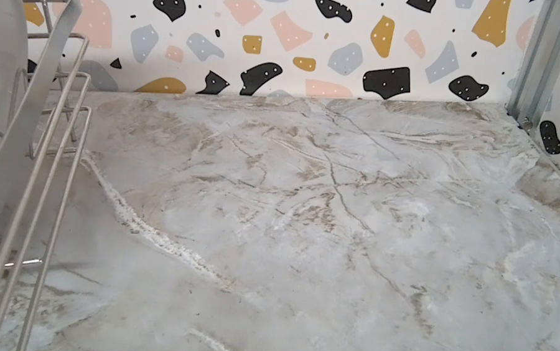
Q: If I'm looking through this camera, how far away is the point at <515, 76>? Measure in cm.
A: Estimated at 49.2 centimeters.
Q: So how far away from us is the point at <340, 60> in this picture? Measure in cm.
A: Close to 48.4 centimeters.
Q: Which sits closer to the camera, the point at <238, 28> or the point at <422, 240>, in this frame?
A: The point at <422, 240> sits closer.
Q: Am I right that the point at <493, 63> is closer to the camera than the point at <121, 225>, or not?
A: No
